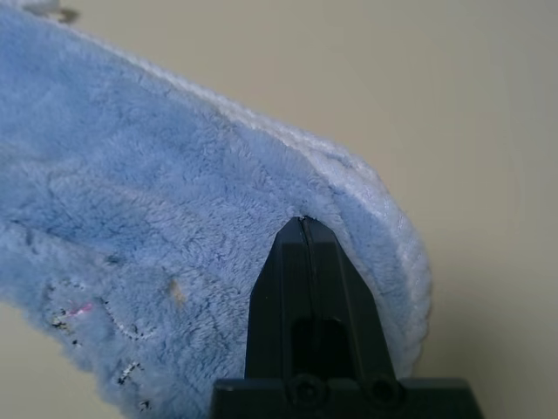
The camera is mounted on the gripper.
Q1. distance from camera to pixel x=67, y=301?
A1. 122 mm

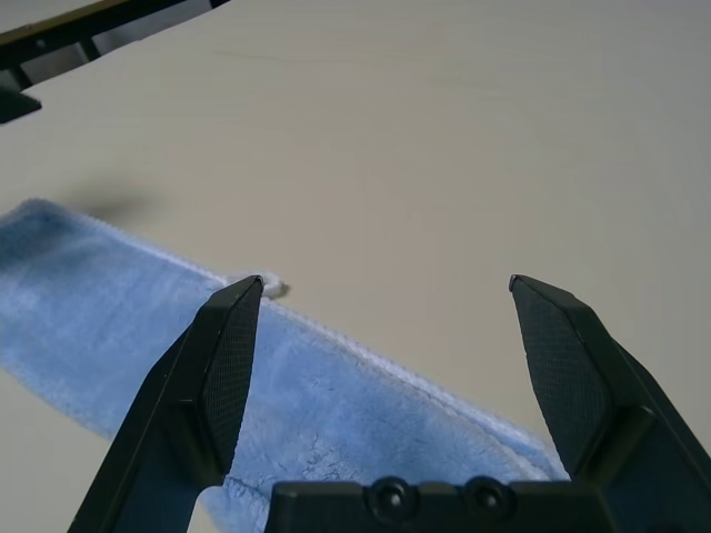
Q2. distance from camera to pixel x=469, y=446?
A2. 199 mm

